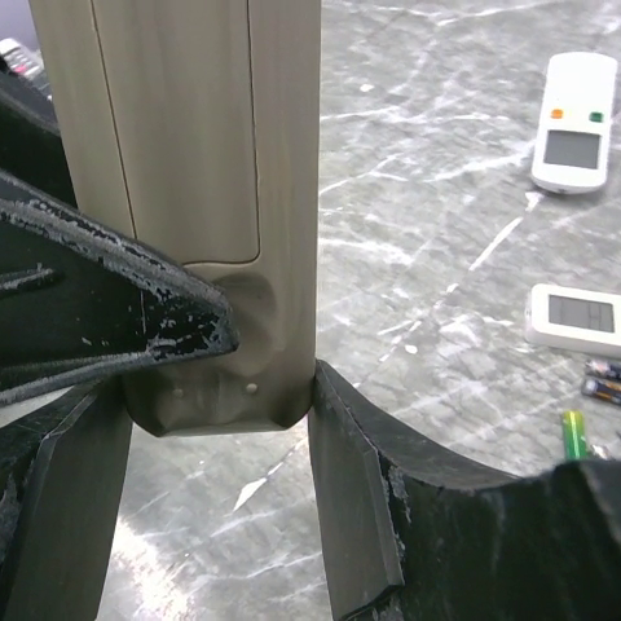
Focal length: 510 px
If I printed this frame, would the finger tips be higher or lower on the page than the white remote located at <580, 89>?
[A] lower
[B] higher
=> A
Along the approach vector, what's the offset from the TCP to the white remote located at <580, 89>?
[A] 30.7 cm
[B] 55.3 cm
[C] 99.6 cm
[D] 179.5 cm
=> A
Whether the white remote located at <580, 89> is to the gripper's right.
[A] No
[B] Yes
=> B
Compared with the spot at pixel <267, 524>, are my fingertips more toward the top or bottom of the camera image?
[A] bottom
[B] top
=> B
